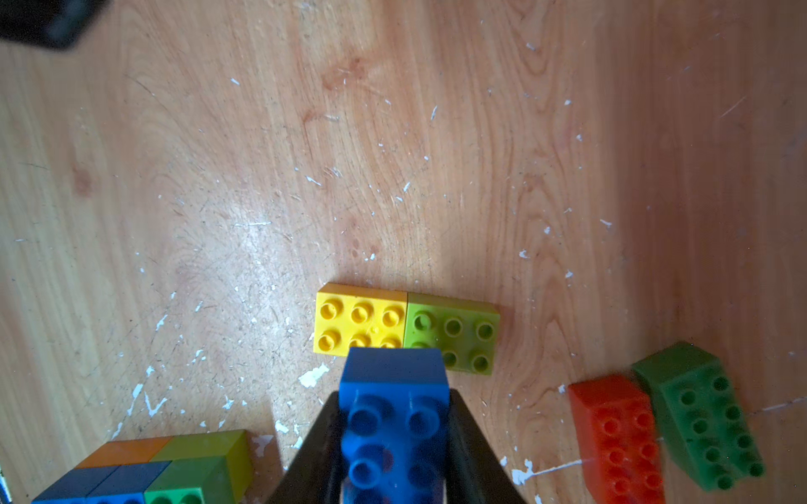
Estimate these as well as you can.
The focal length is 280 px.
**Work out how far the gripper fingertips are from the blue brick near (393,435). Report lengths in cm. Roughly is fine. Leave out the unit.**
2

